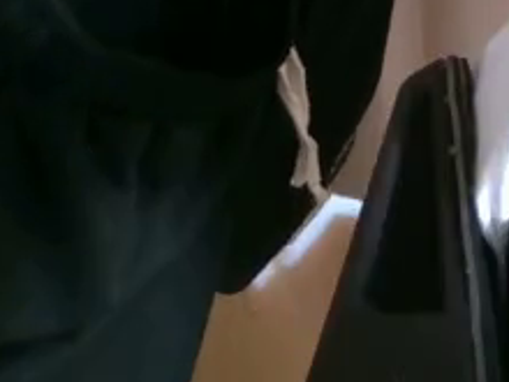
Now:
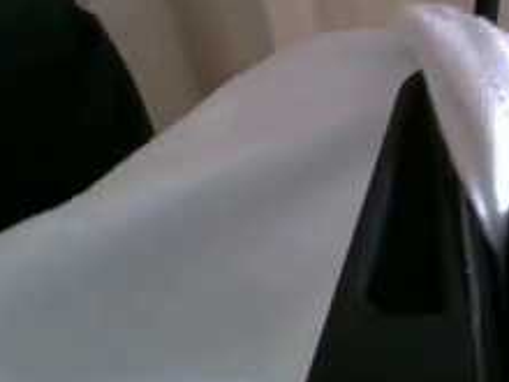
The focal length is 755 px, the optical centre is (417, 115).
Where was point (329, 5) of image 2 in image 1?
out of view
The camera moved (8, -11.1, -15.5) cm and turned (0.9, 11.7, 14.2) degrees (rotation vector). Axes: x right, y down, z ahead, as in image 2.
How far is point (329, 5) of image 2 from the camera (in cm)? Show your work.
In image 1: out of view, so can't triangulate
Depth by eye: about 113.2 cm
